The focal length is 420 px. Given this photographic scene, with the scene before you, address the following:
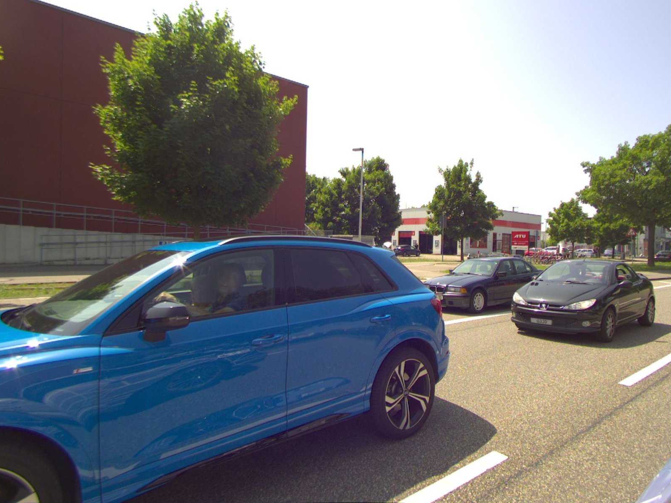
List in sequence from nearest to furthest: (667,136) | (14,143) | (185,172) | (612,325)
(612,325)
(185,172)
(14,143)
(667,136)

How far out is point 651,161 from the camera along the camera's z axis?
2876cm

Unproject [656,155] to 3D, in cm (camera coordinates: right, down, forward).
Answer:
(2340, -675, 2928)

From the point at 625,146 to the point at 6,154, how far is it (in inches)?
1546

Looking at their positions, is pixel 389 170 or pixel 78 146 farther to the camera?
pixel 389 170

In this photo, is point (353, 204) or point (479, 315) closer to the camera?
point (479, 315)

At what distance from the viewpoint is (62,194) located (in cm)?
2121

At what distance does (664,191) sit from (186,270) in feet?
121

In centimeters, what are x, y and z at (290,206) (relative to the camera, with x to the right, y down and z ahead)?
(-309, -305, 2905)

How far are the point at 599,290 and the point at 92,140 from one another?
76.9 feet

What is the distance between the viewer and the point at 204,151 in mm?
14069

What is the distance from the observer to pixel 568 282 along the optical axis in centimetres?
741

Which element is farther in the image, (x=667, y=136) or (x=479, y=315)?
(x=667, y=136)

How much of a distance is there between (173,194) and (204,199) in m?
3.01

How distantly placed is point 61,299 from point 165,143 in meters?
8.66

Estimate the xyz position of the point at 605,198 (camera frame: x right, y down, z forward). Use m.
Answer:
(20.68, -3.95, 30.94)

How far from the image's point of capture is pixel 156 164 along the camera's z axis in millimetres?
11737

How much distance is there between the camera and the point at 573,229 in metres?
48.3

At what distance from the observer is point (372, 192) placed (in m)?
36.1

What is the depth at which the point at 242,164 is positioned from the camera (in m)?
12.5

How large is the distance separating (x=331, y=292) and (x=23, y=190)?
22100 mm

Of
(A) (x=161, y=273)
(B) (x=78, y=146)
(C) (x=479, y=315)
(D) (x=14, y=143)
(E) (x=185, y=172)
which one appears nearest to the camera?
(A) (x=161, y=273)

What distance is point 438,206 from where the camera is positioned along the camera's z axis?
1360 inches
